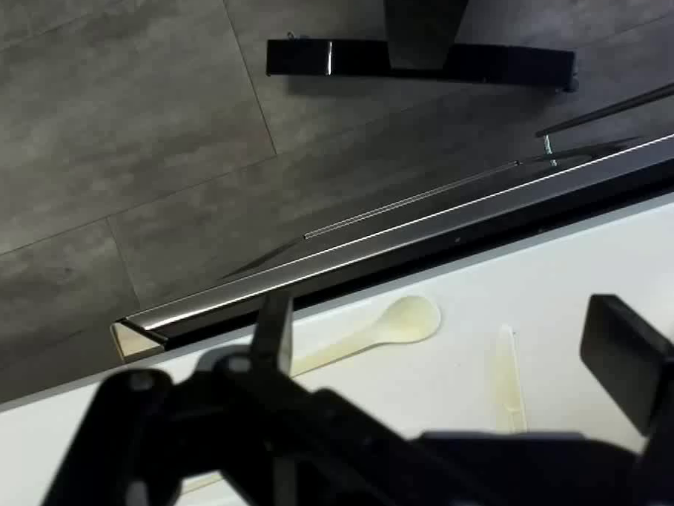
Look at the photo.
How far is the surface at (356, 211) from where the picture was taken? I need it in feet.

4.2

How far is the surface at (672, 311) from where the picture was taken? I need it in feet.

1.3

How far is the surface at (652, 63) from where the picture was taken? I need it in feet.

3.8

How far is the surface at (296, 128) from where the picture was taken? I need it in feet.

4.2

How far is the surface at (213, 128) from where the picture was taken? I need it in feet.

4.3

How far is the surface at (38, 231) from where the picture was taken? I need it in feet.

4.5

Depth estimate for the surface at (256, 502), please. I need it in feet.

0.4

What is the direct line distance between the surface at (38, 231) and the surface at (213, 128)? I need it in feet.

1.7

